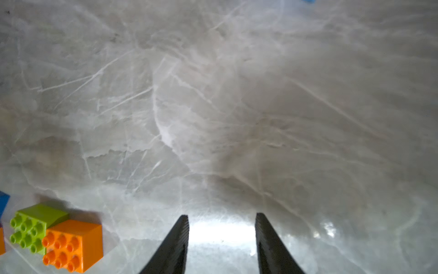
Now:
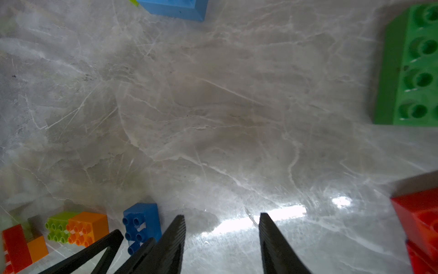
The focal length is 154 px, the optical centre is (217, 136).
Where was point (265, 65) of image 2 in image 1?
[395, 84]
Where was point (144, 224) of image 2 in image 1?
moved
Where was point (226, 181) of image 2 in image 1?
[295, 224]
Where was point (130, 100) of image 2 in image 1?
[174, 83]
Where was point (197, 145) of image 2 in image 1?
[263, 166]
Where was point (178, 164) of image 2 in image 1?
[228, 185]
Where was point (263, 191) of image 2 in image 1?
[350, 251]
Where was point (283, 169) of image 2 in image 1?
[389, 230]
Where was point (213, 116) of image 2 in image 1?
[296, 134]
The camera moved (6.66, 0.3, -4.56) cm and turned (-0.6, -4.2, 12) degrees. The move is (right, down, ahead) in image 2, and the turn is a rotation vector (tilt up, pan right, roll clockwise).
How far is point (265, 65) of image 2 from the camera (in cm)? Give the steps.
Same point in image 1: (395, 84)
Lens distortion: small, but non-square pixels can throw off triangulation
Depth by eye ≈ 13.1 cm
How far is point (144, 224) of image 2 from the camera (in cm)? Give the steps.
Same point in image 1: it moved, so can't triangulate
Depth by eye ≈ 16.9 cm
